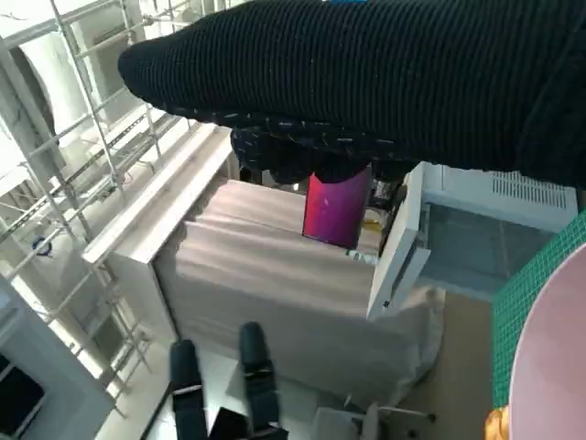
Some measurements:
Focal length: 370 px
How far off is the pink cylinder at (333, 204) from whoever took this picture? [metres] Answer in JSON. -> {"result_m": 2.08}
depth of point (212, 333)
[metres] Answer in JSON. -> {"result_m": 3.85}
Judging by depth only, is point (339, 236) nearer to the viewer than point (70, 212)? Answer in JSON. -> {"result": true}
